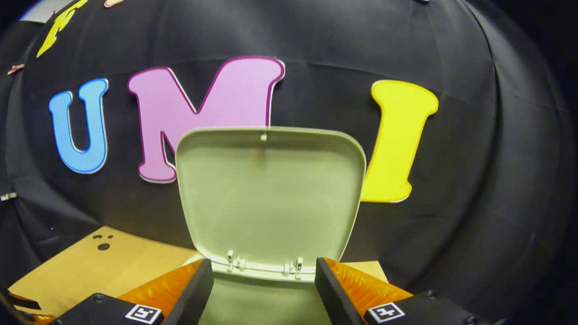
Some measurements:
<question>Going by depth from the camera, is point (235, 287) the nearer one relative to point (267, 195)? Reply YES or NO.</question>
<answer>NO.</answer>
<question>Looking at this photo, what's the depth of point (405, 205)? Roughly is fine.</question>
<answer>17 inches.</answer>
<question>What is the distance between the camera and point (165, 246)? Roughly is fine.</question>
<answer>24 inches.</answer>
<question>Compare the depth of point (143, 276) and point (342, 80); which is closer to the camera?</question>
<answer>Point (342, 80).</answer>
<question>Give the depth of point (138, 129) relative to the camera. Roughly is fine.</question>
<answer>15 inches.</answer>
